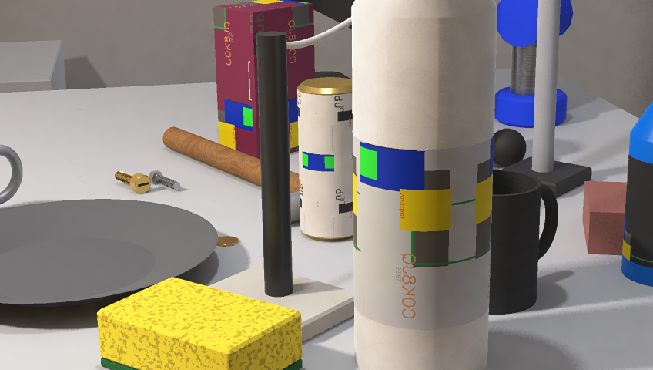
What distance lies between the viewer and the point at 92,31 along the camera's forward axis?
3.707 meters

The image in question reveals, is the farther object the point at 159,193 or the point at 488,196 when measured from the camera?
the point at 159,193

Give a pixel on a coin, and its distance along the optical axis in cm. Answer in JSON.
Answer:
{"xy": [227, 241], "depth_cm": 98.1}

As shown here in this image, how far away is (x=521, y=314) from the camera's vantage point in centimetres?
82.7

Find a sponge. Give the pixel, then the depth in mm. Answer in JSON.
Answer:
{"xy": [198, 331], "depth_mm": 711}

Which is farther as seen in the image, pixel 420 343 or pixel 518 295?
pixel 518 295

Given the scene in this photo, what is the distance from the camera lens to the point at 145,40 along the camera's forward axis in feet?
12.049

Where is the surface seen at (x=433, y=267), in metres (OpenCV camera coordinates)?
(0.065, 0.050, 0.696)

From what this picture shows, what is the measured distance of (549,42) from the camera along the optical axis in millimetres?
1084

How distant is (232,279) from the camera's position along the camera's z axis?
33.91 inches

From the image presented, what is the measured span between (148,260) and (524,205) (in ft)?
1.033

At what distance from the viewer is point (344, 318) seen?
81.8 cm

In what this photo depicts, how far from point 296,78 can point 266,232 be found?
0.455m

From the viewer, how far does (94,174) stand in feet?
3.909

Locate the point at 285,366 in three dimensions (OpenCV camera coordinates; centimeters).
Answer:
(-2.6, 11.6, 73.2)

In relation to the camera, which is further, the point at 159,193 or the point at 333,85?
the point at 159,193

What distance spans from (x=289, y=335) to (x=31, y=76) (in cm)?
235.2

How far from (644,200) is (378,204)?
266mm

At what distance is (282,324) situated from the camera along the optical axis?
72.3 centimetres
